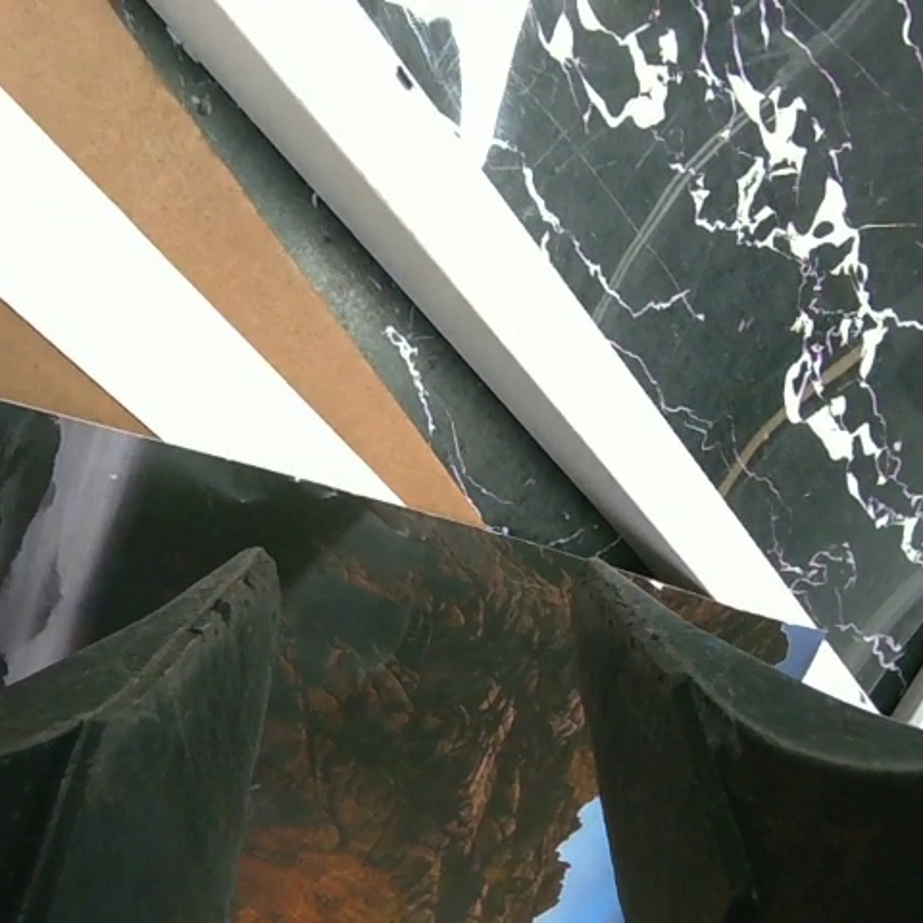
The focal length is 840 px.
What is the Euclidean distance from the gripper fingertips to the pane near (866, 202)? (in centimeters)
20.4
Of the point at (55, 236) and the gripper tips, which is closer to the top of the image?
the point at (55, 236)
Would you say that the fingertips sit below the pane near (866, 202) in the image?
yes
